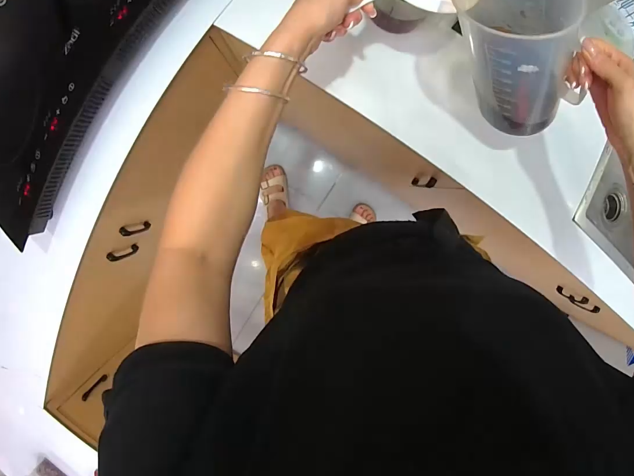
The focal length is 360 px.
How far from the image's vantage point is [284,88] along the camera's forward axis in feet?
0.98

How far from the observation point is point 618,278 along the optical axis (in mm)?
516

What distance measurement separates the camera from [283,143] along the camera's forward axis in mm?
1240

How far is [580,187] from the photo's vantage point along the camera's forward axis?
1.622ft

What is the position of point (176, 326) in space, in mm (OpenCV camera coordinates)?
(-96, 61, 224)

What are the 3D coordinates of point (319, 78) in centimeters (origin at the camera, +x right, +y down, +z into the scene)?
(0.0, -22.3, 46.8)

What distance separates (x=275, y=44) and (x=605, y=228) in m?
0.92

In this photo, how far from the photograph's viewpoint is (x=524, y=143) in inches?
18.95

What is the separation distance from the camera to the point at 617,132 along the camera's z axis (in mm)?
229

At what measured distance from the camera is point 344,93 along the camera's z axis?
0.47m

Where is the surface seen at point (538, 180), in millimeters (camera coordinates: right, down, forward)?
(357, -89, 493)

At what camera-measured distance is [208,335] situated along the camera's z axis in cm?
23.3

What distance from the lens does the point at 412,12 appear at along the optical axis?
1.199 feet
